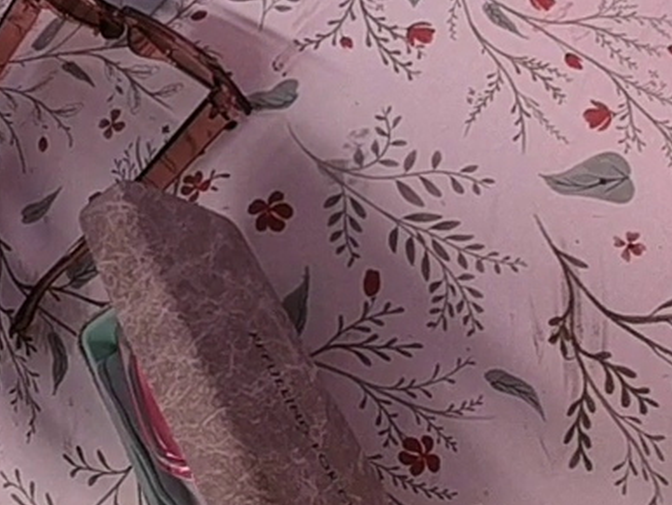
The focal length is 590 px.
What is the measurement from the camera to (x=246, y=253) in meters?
0.187

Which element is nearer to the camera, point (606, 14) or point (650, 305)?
point (650, 305)

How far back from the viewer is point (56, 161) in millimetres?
258

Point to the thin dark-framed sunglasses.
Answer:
(134, 39)

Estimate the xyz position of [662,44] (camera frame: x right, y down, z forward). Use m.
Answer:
(0.130, -0.081, 0.201)

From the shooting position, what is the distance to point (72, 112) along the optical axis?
0.859ft

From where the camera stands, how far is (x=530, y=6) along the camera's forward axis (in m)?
0.218

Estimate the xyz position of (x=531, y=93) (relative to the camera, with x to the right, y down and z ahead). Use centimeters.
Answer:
(7.4, -5.9, 21.0)

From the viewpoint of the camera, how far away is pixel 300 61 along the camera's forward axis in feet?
0.775

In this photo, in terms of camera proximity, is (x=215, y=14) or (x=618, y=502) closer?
(x=618, y=502)

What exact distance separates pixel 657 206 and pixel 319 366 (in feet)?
0.439

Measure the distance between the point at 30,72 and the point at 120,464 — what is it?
0.206m

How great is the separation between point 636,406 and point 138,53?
10.00 inches

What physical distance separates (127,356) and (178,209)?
3.18 inches

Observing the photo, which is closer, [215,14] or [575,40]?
[575,40]

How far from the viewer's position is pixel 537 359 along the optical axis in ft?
0.624

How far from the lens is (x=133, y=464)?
0.685 ft

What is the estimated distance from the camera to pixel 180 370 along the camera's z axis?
12.9cm
